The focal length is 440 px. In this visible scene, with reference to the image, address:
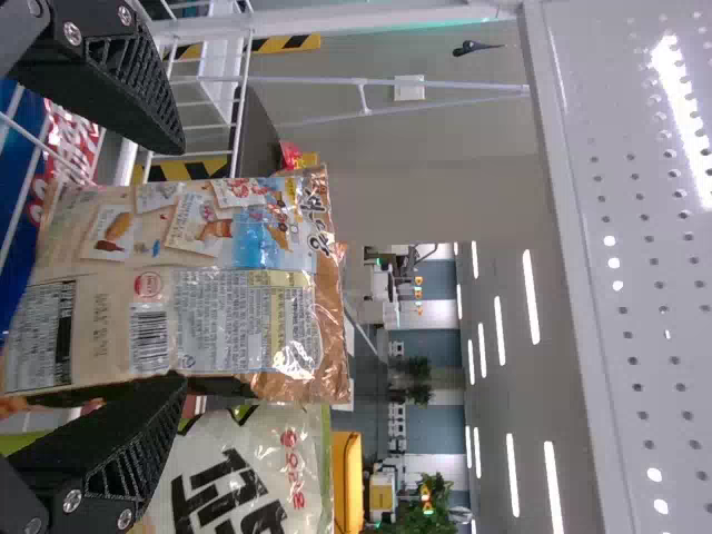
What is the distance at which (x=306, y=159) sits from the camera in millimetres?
1638

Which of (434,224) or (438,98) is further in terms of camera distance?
(434,224)

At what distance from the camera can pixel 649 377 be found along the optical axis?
0.862 feet

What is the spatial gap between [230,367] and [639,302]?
0.255m

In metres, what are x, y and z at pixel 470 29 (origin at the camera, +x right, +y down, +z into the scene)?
(0.438, -0.947, 1.748)

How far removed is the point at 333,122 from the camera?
1734 mm

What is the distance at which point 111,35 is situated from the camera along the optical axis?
107 mm

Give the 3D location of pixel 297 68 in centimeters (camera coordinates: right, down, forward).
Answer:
(-27.2, -84.3, 187.2)

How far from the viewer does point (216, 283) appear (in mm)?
260

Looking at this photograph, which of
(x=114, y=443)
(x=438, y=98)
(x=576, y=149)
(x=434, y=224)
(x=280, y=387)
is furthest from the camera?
(x=434, y=224)

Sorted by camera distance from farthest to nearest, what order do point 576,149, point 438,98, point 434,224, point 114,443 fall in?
point 434,224 > point 438,98 > point 576,149 > point 114,443

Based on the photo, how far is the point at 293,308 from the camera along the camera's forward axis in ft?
0.874

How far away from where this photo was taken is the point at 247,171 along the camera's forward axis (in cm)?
107.9

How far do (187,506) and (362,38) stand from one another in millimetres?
1970

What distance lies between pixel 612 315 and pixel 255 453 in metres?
0.235

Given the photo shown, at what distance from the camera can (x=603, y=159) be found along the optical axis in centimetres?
31.3

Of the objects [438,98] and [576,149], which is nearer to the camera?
[576,149]

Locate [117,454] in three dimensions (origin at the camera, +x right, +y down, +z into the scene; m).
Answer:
(-0.059, 0.046, 0.104)

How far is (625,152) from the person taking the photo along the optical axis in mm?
313

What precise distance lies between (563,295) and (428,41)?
1759mm

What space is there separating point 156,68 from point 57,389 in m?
0.188

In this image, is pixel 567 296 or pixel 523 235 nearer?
pixel 567 296

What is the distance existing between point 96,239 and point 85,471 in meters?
0.204
